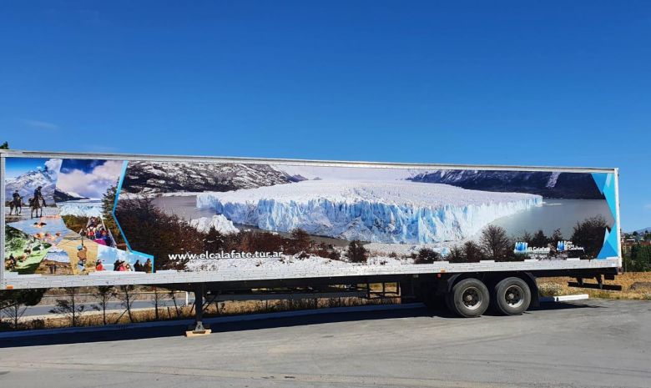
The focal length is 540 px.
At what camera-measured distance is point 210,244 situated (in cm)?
1147

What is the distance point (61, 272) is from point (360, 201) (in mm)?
6530

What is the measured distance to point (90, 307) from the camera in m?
18.7

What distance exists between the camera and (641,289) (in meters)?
19.8

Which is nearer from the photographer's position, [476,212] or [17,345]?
[17,345]

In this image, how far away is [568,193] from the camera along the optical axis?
14336 mm

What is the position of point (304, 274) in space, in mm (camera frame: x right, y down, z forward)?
(-477, 1814, 12031)

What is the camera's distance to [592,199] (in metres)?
14.5

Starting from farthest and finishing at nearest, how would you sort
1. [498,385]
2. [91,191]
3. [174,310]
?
[174,310] → [91,191] → [498,385]

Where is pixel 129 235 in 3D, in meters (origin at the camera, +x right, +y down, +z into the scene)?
(-3.99, 0.85, 10.95)

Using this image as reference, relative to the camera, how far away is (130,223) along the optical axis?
36.0 ft

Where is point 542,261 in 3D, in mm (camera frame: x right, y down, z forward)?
(5659, 1766, 14031)

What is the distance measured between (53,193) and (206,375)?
199 inches

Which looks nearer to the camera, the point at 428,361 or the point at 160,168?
the point at 428,361

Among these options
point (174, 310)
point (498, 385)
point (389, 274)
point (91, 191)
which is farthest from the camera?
point (174, 310)

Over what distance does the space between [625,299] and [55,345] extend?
1658 centimetres

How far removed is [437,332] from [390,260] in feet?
6.53

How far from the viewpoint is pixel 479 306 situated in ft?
44.8

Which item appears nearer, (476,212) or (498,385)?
(498,385)

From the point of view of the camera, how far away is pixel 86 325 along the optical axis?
14.1 m

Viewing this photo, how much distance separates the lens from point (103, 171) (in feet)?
35.9

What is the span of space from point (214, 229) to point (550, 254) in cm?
874

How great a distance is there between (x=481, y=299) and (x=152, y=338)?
8.02 meters
